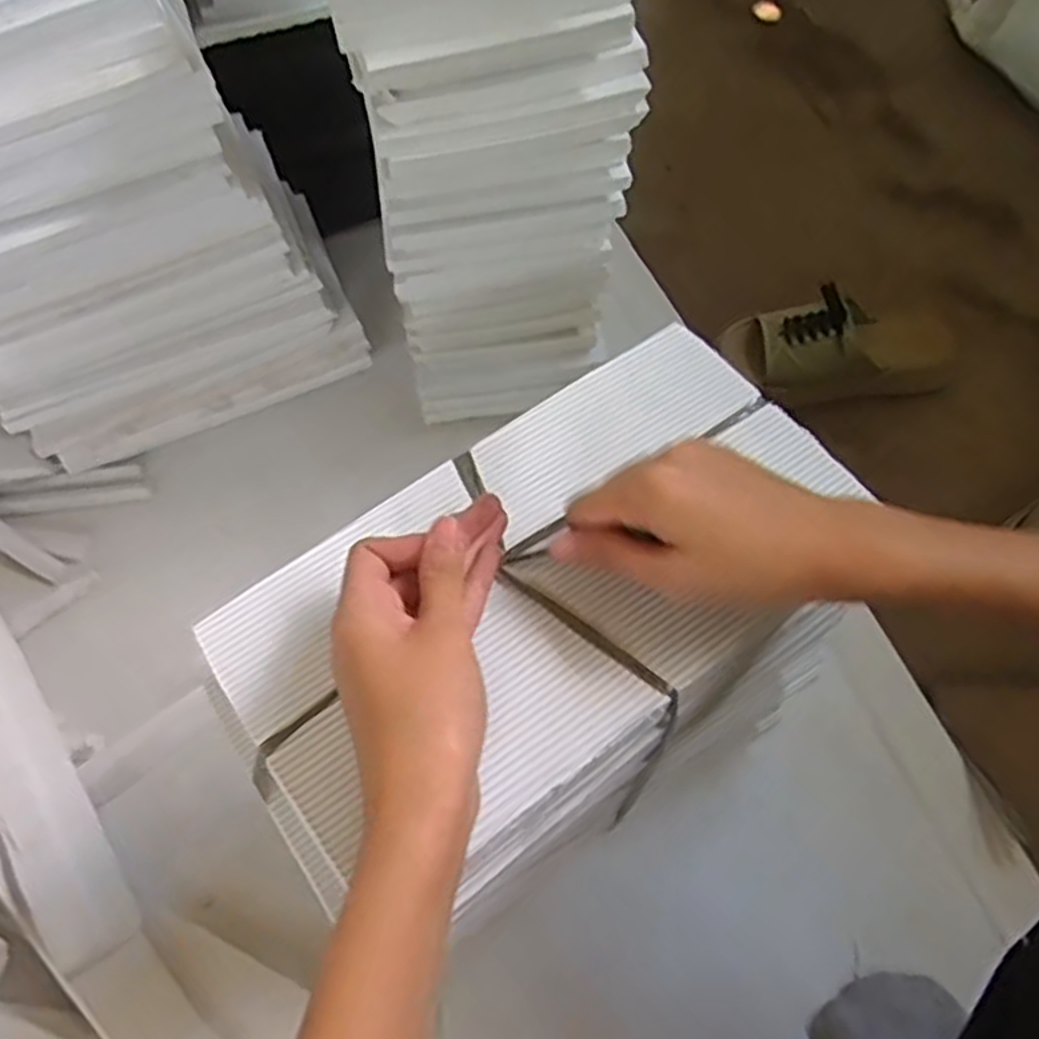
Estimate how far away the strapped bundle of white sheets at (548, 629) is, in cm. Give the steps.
Edge pixels: (276, 831), (840, 465)
Real size ≈ 30.3 cm
Size in pixels = √((840 - 276)² + (831 - 465)²) = 672 px
Focal length ≈ 840 px
Depth = focal length × real size / size in pixels = 840 × 30.3 / 672 = 37.9 cm
